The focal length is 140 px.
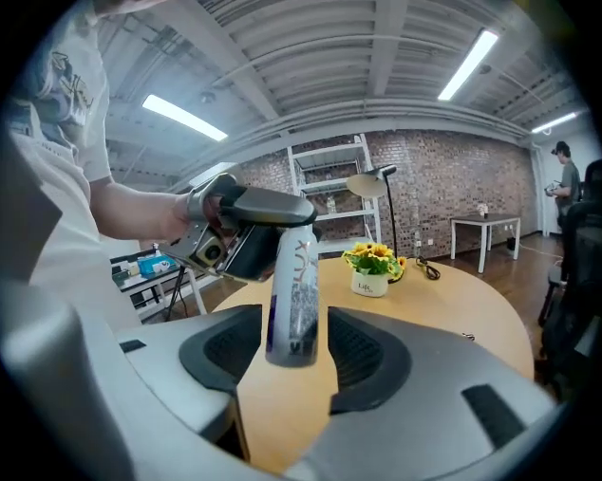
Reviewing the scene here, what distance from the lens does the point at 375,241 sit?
226.7cm

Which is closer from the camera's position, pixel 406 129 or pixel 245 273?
pixel 245 273

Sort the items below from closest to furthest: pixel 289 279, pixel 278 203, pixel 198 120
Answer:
pixel 289 279 → pixel 278 203 → pixel 198 120

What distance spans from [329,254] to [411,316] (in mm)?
2195

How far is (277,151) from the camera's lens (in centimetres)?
239.7

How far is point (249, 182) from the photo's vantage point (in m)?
2.627

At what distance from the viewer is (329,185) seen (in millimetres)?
1780

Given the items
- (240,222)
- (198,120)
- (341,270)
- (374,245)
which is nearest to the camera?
(240,222)

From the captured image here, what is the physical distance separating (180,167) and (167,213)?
400.4cm

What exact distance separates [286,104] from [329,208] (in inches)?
76.52

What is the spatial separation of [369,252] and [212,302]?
245.1 cm

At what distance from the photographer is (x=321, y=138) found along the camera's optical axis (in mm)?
2177

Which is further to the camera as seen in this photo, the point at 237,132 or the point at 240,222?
the point at 237,132

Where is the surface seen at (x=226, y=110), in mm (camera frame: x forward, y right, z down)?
(1638, -1194, -2086)

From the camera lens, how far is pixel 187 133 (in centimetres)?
185.0

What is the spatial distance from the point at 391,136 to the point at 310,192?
178.6 centimetres

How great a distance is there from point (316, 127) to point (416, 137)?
1808mm

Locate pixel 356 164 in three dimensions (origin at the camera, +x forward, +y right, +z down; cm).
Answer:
(211.1, 92.2, -124.8)

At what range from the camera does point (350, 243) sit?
1.965 m

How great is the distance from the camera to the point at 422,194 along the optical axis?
1.942m

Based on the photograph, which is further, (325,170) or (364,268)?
(325,170)

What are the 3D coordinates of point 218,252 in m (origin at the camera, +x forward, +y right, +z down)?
(0.147, -0.092, 0.014)

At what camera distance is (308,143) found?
2.258m
